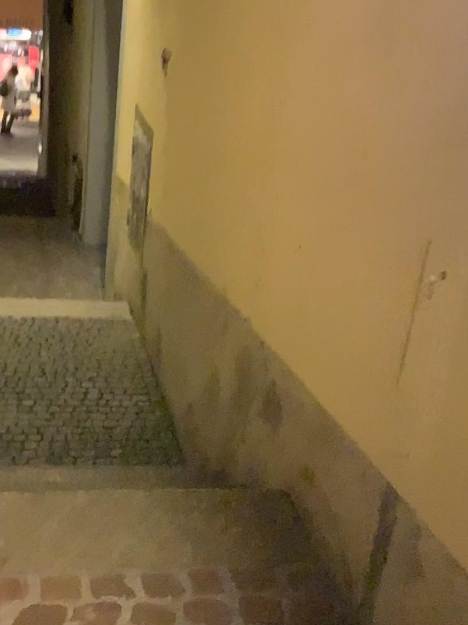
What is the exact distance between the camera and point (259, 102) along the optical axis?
282 centimetres

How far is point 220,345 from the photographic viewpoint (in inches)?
127

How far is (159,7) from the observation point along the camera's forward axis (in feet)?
15.6

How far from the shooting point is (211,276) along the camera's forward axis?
3.41 meters

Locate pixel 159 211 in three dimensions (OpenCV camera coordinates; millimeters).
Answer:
(-370, -502, 4560)

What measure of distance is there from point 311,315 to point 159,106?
8.69ft

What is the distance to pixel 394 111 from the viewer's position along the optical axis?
1843 millimetres

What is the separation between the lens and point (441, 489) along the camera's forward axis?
158 cm

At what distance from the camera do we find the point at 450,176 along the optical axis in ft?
5.20

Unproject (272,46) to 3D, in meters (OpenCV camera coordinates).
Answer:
(0.11, -0.76, 2.67)

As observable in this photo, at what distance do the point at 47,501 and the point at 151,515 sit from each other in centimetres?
28

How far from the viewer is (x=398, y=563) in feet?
5.77

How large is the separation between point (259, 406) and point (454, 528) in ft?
4.15

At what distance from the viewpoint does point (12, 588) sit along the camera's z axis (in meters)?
1.94

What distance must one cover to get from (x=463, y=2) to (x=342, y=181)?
63cm

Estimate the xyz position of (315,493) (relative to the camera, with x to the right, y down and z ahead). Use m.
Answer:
(0.20, 0.44, 2.24)
